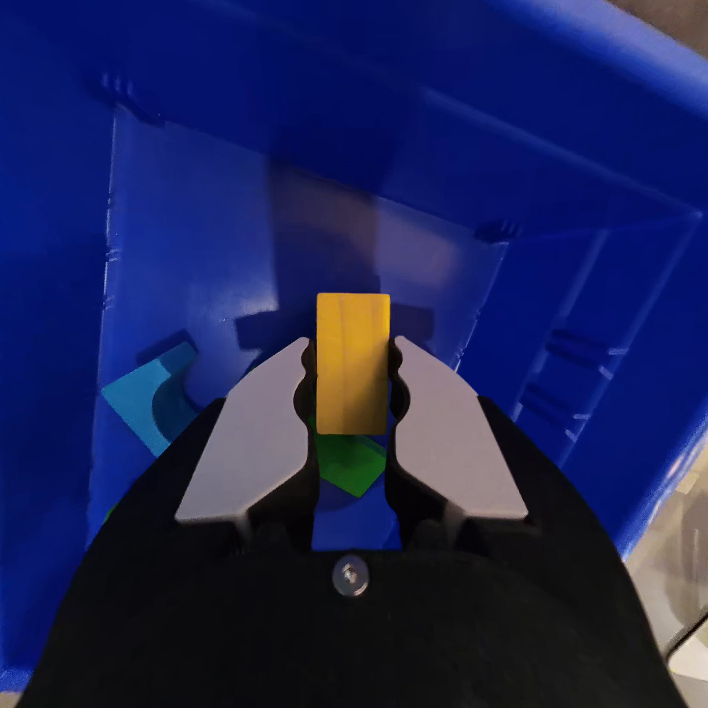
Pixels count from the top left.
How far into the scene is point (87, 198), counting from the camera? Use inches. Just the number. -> 5.0
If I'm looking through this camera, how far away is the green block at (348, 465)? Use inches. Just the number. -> 6.6
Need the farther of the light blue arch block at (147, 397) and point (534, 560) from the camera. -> light blue arch block at (147, 397)
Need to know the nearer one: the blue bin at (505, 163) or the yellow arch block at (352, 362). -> blue bin
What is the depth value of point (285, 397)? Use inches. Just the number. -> 3.7
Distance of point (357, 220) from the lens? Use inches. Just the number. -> 5.8
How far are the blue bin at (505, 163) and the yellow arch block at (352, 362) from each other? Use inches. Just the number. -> 3.2
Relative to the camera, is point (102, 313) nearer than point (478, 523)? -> No.
